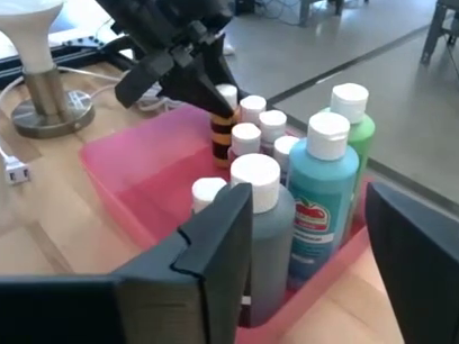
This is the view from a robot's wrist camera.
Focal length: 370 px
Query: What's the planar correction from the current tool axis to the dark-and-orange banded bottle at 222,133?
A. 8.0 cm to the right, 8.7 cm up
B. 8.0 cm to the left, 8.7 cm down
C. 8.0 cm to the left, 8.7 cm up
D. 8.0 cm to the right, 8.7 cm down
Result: B
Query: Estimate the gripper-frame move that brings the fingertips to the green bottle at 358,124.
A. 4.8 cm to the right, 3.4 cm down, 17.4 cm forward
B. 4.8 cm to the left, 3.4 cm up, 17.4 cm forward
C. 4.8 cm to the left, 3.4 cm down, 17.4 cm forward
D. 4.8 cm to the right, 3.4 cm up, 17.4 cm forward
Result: A
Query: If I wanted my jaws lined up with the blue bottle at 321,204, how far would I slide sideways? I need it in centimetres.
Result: 1.6 cm to the right.
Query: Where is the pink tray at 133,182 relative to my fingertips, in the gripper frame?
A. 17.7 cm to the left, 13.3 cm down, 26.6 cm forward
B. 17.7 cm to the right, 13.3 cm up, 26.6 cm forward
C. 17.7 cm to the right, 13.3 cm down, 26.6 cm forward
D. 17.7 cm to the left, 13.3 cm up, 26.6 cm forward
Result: A
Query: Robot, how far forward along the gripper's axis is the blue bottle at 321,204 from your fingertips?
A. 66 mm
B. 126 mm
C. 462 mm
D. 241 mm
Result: B
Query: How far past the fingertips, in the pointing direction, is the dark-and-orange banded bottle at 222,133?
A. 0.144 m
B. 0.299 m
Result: B
